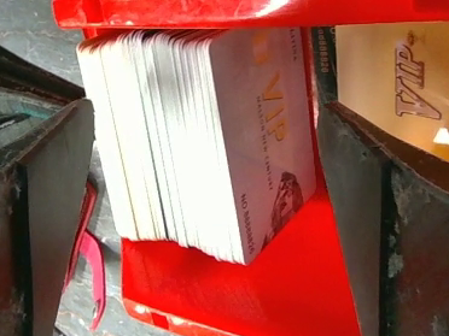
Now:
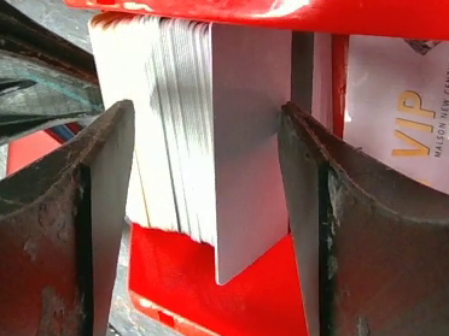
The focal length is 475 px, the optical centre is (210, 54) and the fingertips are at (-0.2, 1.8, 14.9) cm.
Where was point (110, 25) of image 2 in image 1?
[96, 49]
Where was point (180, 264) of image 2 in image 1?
[169, 270]
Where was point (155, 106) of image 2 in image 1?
[142, 117]
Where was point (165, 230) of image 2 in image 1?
[154, 240]
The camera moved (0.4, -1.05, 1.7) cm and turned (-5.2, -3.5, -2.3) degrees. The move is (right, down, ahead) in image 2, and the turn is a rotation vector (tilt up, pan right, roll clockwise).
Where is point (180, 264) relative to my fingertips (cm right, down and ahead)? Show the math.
Match in image 1: (169, 270)
Lens distortion: small
Without the rotation = (169, 270) rotated by (5.2, 3.5, 2.3) degrees = (192, 218)
Parallax in y = 218 − 264 = -46 px
Pixels from centre = 218 − 54 = 164 px
Depth = (focal length × move down − pixels from centre × move ahead) ÷ parallax = (475 × (-1.05) − 164 × 1.7) ÷ (-46) = (-498.75 − 278.8) ÷ (-46) = -777.55 ÷ (-46) = 16.9 cm
Right of the camera = (x − centre x) × depth ÷ focal length = (180 − 210) × 16.9 ÷ 475 = -1.1 cm
Down from the camera = (y − centre y) × depth ÷ focal length = (264 − 54) × 16.9 ÷ 475 = 7.5 cm
Offset = (right, down, depth) − fingertips = (-1.1, 7.5, 16.9) − (-0.2, 1.8, 14.9) = (-0.9, 5.7, 2.0) cm
Between the fingers? no
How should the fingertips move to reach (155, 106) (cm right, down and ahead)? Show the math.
Match in image 1: (142, 117)
Lens distortion: small
Without the rotation = (142, 117) rotated by (5.2, 3.5, 2.3) degrees = (170, 71)
Parallax in y = 71 − 106 = -35 px
Pixels from centre = 71 − 54 = 17 px
Depth = (focal length × move down − pixels from centre × move ahead) ÷ parallax = (475 × (-1.05) − 17 × 1.7) ÷ (-35) = (-498.75 − 28.9) ÷ (-35) = -527.65 ÷ (-35) = 15.1 cm
Right of the camera = (x − centre x) × depth ÷ focal length = (155 − 210) × 15.1 ÷ 475 = -1.7 cm
Down from the camera = (y − centre y) × depth ÷ focal length = (106 − 54) × 15.1 ÷ 475 = 1.7 cm
Offset = (right, down, depth) − fingertips = (-1.7, 1.7, 15.1) − (-0.2, 1.8, 14.9) = (-1.5, -0.1, 0.2) cm
Between the fingers? yes
